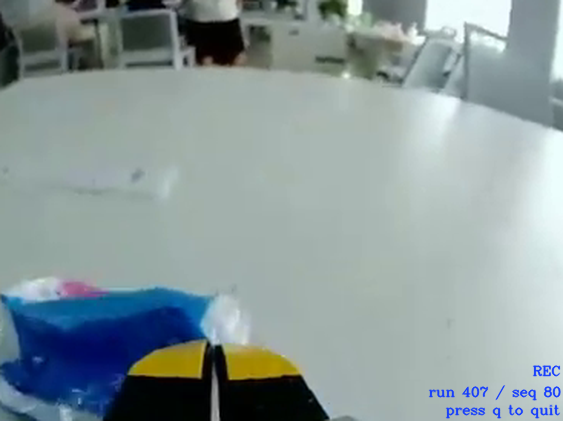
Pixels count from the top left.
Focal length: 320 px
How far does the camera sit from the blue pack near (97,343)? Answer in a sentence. In camera coordinates, the blue pack near (97,343) has a depth of 0.12 meters.
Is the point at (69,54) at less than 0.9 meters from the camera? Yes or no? No.
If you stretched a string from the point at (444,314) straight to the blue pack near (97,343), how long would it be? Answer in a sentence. From the point at (444,314) to the blue pack near (97,343) it is 0.22 meters.
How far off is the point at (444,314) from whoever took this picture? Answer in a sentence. From the lens, the point at (444,314) is about 0.21 meters away.
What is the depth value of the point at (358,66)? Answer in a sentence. The distance between the lens and the point at (358,66) is 2.86 meters.
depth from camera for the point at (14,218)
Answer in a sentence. The point at (14,218) sits 0.24 meters from the camera.
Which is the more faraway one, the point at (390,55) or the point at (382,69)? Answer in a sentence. Between the point at (390,55) and the point at (382,69), the object deeper in the scene is the point at (390,55).
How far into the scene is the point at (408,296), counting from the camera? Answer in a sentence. The estimated depth of the point at (408,296) from the camera is 0.22 meters.
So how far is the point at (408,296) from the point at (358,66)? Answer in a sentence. Between the point at (408,296) and the point at (358,66), the distance is 3.07 meters.
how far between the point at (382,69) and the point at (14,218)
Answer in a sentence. Measured point to point, the point at (382,69) and the point at (14,218) are 2.60 meters apart.
